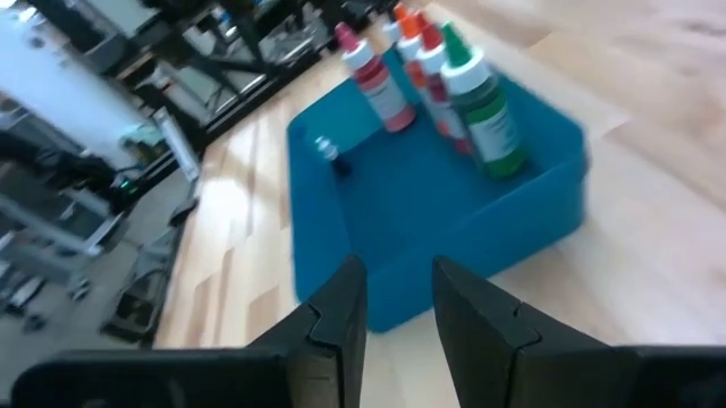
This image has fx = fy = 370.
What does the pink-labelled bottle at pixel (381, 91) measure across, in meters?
0.031 m
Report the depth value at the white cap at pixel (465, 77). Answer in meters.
0.221 m
